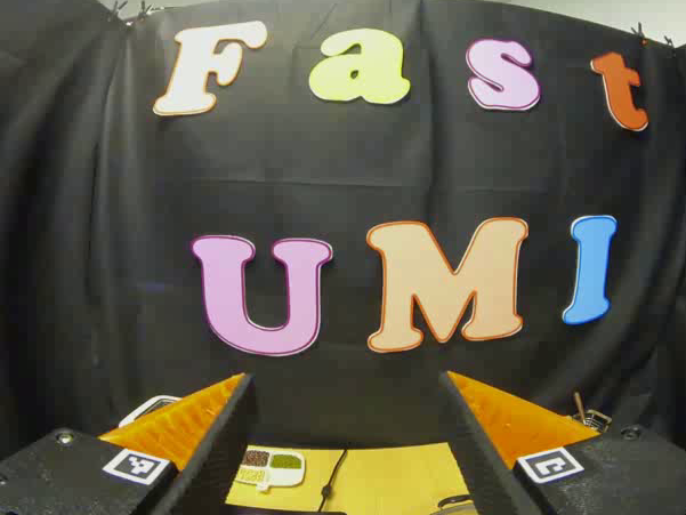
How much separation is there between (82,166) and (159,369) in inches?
21.93

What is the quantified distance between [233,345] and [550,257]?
0.701 metres

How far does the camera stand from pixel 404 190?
0.675m

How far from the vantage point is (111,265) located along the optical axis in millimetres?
706

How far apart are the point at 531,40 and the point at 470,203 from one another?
505 millimetres

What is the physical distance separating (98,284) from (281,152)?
54.5 cm

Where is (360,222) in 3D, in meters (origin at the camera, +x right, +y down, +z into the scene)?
(0.032, -0.075, 0.686)

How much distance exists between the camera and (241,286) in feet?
2.327

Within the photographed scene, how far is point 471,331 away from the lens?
710 mm

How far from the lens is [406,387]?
735mm

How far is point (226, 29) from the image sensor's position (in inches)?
26.20

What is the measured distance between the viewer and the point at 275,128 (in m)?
0.669

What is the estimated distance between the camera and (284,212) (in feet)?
2.254

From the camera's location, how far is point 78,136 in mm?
625

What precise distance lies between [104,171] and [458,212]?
77.5 centimetres

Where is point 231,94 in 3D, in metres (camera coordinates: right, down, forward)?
(-0.238, -0.381, 0.666)

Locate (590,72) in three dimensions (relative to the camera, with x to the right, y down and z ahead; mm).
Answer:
(624, -492, 638)

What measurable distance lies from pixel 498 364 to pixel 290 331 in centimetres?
45.6
